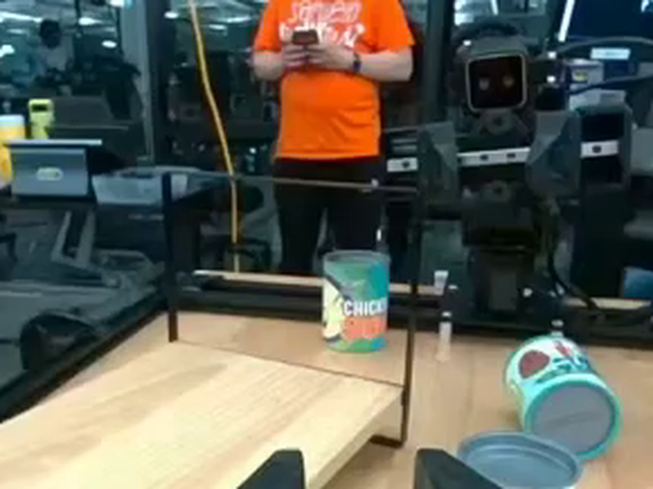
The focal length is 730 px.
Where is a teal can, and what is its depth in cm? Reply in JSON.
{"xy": [354, 271], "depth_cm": 66.6}
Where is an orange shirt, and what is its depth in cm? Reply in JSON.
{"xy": [350, 7], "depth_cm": 221.0}
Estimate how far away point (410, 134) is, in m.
0.582
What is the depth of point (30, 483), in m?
0.382
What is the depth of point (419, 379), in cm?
62.9
